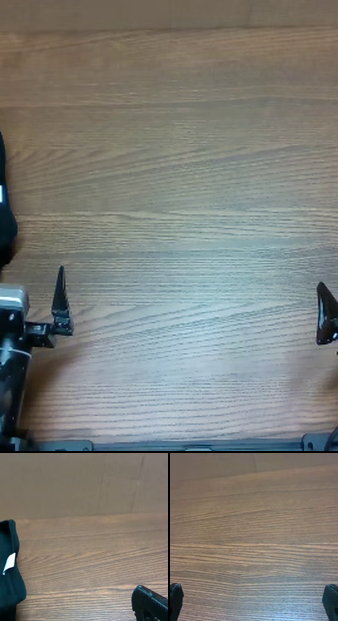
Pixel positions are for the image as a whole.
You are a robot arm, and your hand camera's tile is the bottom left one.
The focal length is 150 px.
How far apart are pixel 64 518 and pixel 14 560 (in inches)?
15.31

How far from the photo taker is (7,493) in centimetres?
51.8

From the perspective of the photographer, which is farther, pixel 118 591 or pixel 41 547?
pixel 41 547

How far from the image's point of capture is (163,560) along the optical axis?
0.406 m

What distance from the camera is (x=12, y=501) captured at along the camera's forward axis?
0.538 metres

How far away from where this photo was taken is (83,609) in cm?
27.1

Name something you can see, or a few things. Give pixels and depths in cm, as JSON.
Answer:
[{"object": "cardboard wall", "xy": [51, 481], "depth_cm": 53.5}]

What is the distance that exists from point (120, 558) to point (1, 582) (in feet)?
0.945

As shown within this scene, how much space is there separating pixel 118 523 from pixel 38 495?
0.316 metres

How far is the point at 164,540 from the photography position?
49.7cm

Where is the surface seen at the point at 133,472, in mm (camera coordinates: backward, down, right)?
(-594, -239, 182)

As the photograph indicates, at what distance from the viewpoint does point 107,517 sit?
63.6 cm

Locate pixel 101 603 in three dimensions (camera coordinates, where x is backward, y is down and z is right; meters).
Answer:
(-0.284, 0.122, 0.032)

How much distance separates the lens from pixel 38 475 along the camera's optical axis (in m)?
0.513

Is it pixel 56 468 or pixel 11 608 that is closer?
pixel 11 608

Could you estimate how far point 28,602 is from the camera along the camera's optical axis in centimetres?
27.0

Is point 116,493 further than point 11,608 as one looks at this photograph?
Yes

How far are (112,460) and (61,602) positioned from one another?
49.8 centimetres
